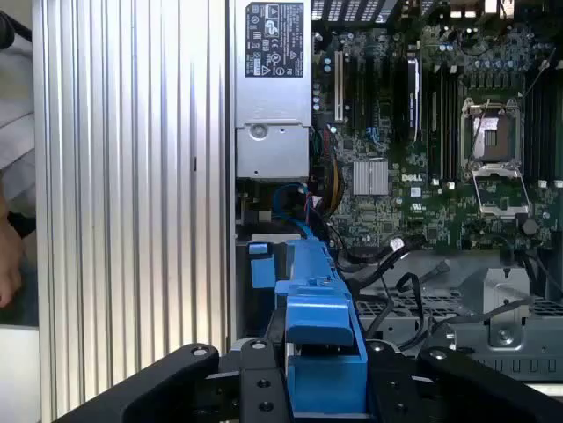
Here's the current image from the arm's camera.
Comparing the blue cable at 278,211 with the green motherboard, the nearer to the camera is the blue cable.
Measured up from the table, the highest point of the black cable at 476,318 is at 0.141 m.
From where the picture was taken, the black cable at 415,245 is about 0.315 m away.
